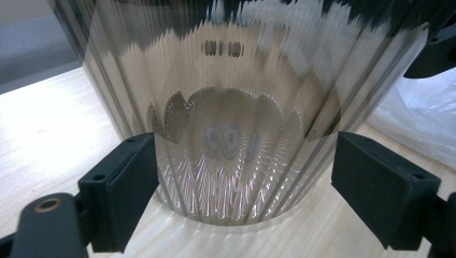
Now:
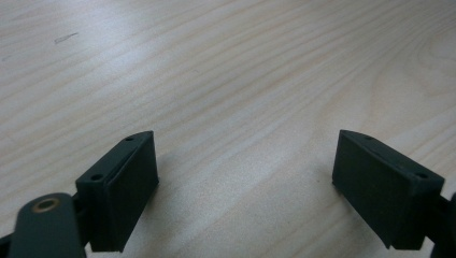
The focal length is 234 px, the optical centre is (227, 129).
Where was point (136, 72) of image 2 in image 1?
out of view
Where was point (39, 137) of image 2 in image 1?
out of view
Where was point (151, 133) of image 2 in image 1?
on the gripper
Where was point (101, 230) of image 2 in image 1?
on the gripper
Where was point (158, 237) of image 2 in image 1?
out of view
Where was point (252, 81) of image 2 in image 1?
out of view
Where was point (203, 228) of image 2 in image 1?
out of view
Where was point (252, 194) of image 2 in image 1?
out of view
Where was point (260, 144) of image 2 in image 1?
out of view
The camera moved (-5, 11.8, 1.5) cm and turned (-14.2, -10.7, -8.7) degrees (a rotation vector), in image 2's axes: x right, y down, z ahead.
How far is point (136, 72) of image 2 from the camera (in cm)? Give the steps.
Match in image 1: out of view, so can't triangulate
Estimated depth: about 13.2 cm
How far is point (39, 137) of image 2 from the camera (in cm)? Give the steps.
Match in image 1: out of view, so can't triangulate
Estimated depth: about 11.2 cm
